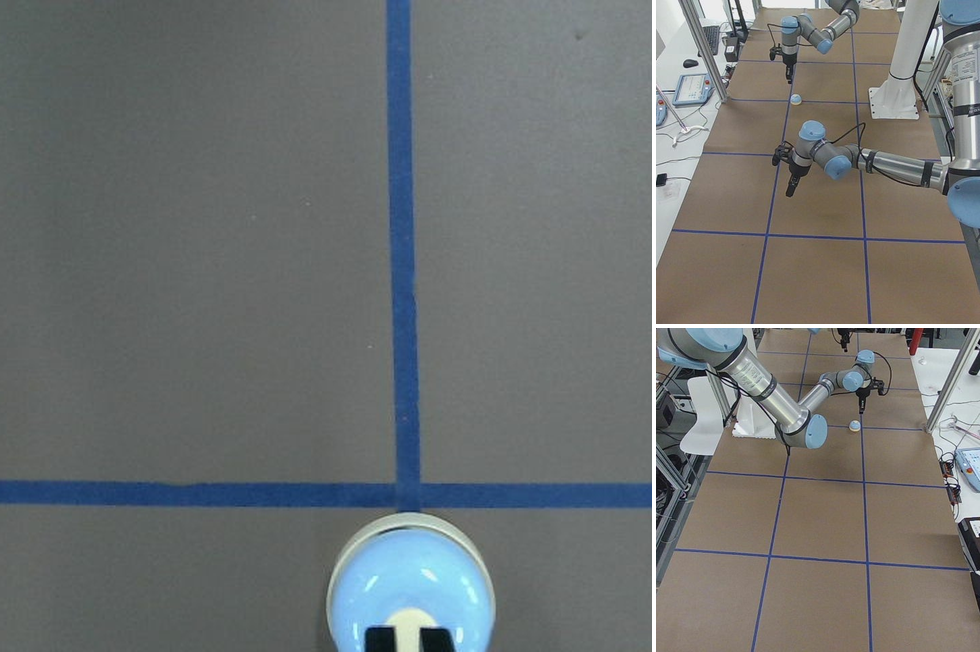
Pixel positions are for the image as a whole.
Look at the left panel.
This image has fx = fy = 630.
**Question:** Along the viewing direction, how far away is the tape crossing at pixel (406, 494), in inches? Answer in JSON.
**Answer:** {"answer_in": 9.9}

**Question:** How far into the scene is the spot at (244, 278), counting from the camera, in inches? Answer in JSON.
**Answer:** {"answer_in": 10.4}

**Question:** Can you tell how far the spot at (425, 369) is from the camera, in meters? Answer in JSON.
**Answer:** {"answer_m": 0.254}

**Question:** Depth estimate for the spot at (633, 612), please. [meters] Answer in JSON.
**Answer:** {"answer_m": 0.241}

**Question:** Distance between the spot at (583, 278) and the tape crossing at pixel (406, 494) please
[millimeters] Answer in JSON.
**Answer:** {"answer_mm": 112}

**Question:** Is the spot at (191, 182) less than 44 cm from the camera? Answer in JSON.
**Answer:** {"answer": true}

